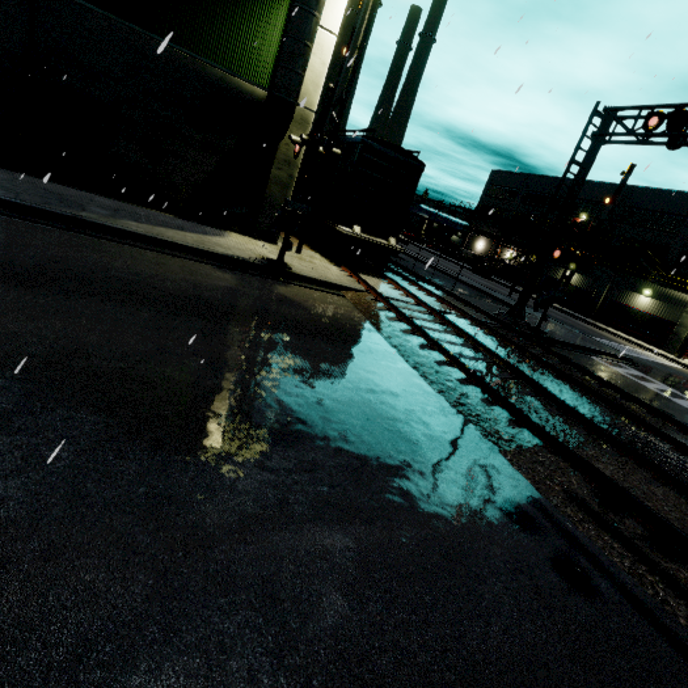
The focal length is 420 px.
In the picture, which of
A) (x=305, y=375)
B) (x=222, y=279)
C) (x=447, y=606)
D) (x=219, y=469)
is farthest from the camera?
(x=222, y=279)

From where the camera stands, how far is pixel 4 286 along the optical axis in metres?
6.33

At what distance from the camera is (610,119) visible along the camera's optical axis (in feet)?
50.3

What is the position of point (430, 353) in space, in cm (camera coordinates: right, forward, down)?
(207, 985, 22)

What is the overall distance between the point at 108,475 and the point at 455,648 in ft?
10.2

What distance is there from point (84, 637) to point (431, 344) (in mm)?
8768

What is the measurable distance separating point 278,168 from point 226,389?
39.1 feet

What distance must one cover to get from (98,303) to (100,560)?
4897 millimetres

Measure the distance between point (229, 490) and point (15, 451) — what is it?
1746 mm

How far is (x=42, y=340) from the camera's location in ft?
17.5

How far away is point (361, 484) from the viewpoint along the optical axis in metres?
4.66

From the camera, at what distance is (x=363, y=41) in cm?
1388

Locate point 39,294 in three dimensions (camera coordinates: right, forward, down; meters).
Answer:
(-4.47, 6.46, -0.74)

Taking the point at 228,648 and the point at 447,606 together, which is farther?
the point at 447,606

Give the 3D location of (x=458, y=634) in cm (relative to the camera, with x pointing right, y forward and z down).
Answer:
(90, 328, 227)

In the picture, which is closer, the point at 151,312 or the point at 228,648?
the point at 228,648

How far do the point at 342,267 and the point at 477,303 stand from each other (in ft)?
27.3

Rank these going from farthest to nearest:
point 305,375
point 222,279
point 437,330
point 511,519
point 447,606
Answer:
point 437,330
point 222,279
point 305,375
point 511,519
point 447,606

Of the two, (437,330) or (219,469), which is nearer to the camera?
(219,469)

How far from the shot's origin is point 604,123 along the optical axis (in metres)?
15.4

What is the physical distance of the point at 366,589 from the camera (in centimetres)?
342

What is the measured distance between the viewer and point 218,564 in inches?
127

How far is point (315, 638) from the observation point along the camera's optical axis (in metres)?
2.93
